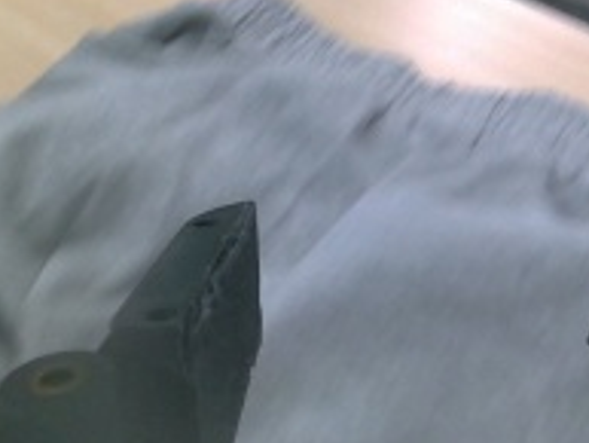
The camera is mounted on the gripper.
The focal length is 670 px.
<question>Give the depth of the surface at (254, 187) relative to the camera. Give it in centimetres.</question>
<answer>about 26.6 cm</answer>
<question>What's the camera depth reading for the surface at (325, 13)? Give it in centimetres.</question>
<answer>about 40.4 cm</answer>
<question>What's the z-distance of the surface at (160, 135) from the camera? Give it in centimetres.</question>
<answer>about 26.9 cm</answer>
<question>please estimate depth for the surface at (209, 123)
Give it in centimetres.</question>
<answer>about 29.1 cm</answer>
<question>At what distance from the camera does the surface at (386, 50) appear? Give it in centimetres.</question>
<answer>about 37.8 cm</answer>
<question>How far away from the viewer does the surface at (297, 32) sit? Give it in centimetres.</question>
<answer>about 36.4 cm</answer>
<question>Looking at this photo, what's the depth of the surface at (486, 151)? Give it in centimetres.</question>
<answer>about 28.4 cm</answer>
